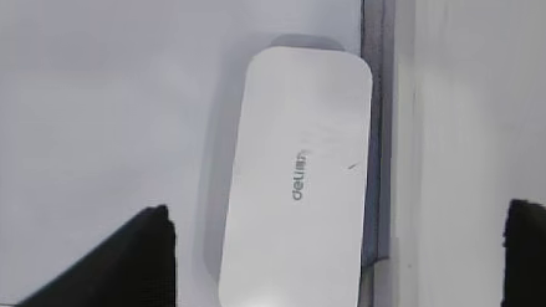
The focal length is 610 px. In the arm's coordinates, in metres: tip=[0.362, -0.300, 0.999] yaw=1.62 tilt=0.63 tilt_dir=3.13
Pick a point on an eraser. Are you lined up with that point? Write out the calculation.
Eraser: at (295, 188)
Going straight down, the gripper lands at: (316, 242)
Offset right in the picture ≈ -0.010 m
Offset up in the picture ≈ 0.025 m
Picture right, in the arm's axes = (cos(yaw), sin(yaw)) = (cos(1.62), sin(1.62)) = (-0.049, 0.999)
Picture up, in the arm's axes = (-sin(yaw), cos(yaw)) = (-0.999, -0.049)
Move = offset right × picture right + offset up × picture up = -0.010 × (-0.049, 0.999) + 0.025 × (-0.999, -0.049) = (-0.024, -0.011) m
New position = tip + move = (0.362, -0.300) + (-0.024, -0.011) = (0.338, -0.311) m
Distance to move = √((-0.024)² + (-0.011)²) = 0.026 m
Lined up (within 0.02 m)? 0.026 ≥ 0.02, so no
